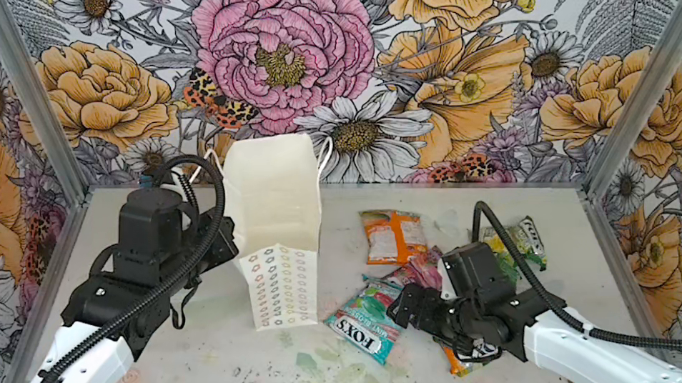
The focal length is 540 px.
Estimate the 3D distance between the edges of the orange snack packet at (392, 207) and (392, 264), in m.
0.13
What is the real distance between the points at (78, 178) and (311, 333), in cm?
66.4
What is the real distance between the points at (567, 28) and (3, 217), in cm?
108.0
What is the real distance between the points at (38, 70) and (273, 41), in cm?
45.5
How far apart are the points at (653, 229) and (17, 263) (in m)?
1.25
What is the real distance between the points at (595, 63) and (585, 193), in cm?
33.5
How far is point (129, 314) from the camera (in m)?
0.50
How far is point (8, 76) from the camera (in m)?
1.00
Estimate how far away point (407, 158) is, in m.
1.22
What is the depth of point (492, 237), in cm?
109.8
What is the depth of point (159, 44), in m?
1.00
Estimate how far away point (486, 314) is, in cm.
68.0
